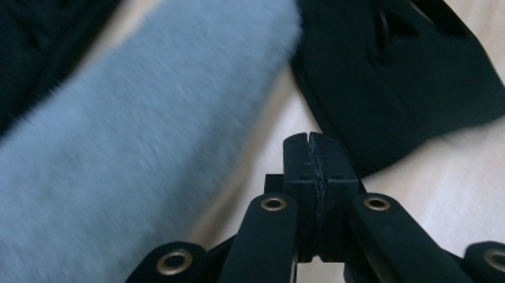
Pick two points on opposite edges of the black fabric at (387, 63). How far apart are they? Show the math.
Actual size: about 9.7 cm
Edges: (307, 99), (468, 28)
Apparent size = sqrt((468 - 307)^2 + (99 - 28)^2) = 176 px
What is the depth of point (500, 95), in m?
0.15
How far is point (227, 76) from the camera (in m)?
0.15
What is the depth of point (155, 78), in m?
0.15
